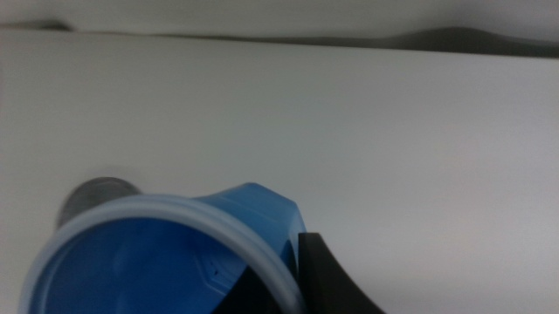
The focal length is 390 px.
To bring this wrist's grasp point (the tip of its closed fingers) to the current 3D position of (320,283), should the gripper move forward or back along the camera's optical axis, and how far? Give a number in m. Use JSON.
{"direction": "back", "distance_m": 0.034}

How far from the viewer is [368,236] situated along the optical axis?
12.35 inches

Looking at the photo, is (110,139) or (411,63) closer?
(411,63)

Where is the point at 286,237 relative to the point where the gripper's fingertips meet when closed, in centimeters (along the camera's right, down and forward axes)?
(0.3, 3.1, 19.7)

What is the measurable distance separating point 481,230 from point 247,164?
19.2 cm

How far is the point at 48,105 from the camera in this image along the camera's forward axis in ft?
1.32

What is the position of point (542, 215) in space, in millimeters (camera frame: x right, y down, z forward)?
(201, 42, 296)

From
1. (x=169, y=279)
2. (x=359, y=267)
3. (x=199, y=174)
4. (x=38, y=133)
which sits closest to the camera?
(x=169, y=279)

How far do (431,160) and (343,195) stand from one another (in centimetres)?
7.5

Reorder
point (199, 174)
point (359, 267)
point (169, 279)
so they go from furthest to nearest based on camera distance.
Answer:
1. point (199, 174)
2. point (359, 267)
3. point (169, 279)

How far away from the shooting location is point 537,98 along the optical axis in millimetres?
315

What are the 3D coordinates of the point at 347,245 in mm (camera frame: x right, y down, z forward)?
(59, 69, 315)

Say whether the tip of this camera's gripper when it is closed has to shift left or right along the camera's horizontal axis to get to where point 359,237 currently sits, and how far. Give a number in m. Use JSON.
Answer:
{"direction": "right", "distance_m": 0.061}

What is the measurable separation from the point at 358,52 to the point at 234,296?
0.30m

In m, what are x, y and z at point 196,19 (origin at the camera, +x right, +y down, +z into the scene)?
(-0.069, -0.123, 0.350)

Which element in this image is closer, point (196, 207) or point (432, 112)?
point (196, 207)

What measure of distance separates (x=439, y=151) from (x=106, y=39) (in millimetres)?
329

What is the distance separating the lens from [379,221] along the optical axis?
31.5 centimetres

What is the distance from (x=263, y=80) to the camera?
0.36 metres

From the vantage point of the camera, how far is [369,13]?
319 mm

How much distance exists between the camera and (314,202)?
0.33 metres

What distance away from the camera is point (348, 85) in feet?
1.12

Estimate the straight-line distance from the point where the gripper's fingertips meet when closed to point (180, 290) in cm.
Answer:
5.4

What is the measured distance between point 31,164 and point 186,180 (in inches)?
6.64

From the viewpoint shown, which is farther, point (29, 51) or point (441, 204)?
point (29, 51)

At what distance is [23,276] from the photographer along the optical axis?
0.36 m

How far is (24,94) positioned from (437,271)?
16.83 inches
